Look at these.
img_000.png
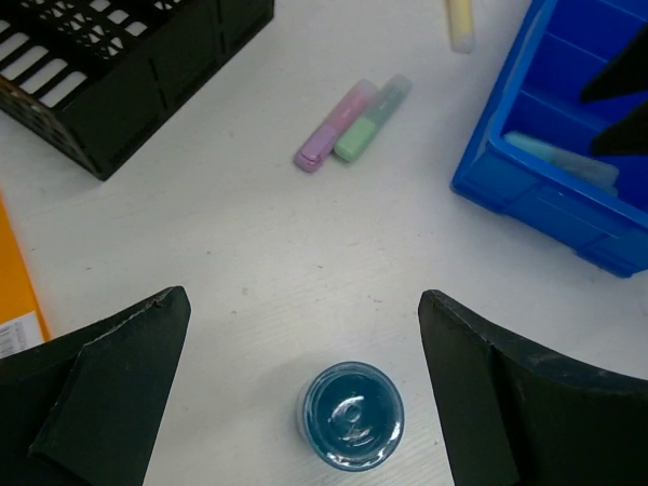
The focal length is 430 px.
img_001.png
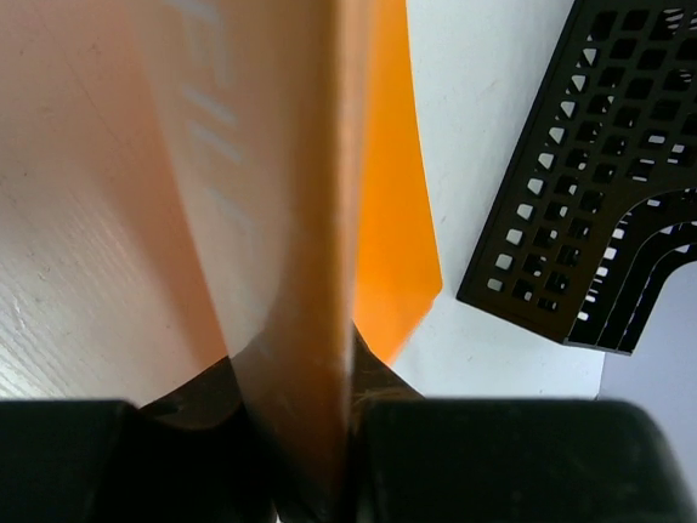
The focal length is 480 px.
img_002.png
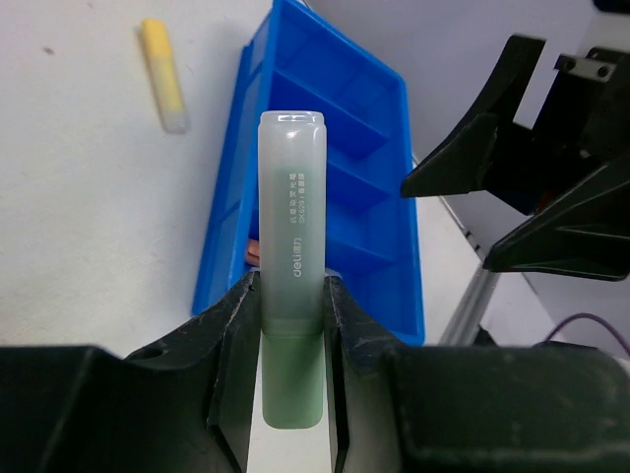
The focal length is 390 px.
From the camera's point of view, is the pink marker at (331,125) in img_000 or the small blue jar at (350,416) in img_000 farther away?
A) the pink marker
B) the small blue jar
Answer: A
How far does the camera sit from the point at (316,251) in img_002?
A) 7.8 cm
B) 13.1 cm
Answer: B
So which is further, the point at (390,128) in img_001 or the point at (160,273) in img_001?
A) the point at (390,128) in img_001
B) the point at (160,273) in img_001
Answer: A
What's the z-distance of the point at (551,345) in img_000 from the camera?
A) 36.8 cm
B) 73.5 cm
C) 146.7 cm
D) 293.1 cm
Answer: A
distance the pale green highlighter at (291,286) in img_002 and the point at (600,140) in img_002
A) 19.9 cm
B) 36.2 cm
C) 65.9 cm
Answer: A
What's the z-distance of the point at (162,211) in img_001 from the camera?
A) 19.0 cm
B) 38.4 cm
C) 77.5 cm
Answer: A
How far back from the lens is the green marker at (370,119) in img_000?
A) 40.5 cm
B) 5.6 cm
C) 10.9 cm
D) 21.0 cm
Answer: A
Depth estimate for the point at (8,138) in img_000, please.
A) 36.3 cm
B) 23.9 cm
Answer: A
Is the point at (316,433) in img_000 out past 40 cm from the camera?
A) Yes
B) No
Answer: B
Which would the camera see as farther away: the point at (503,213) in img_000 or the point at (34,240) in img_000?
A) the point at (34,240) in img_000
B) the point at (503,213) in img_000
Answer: B
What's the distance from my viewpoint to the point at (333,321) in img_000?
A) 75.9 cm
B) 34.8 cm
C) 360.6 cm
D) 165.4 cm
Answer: B
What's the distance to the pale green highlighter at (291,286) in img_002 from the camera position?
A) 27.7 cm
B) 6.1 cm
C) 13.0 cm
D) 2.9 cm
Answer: C
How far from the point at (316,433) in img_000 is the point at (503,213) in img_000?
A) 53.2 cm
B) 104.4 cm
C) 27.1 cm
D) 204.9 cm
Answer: C
